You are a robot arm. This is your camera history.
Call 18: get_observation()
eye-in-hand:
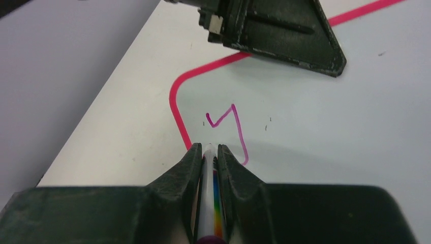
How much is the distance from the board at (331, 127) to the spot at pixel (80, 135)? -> roughly 54.7 centimetres
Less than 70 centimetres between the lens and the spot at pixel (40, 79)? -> yes
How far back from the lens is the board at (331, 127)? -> roughly 17.2 centimetres
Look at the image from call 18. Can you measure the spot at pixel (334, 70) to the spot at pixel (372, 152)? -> roughly 7.3 centimetres
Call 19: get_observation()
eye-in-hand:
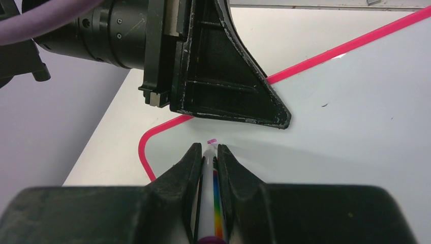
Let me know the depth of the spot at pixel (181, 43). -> roughly 13.8 centimetres
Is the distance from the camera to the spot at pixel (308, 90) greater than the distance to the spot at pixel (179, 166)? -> yes
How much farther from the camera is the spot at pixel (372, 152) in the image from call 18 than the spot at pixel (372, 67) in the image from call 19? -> 2.3 centimetres
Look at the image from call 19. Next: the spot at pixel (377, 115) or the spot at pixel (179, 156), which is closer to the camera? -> the spot at pixel (377, 115)
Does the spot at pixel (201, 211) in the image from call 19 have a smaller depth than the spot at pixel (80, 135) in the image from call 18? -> yes
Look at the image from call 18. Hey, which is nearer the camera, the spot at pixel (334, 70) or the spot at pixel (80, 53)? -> the spot at pixel (334, 70)
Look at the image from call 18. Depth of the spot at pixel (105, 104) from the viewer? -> roughly 53.4 centimetres
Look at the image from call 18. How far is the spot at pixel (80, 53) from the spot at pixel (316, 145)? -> roughly 57.6 centimetres
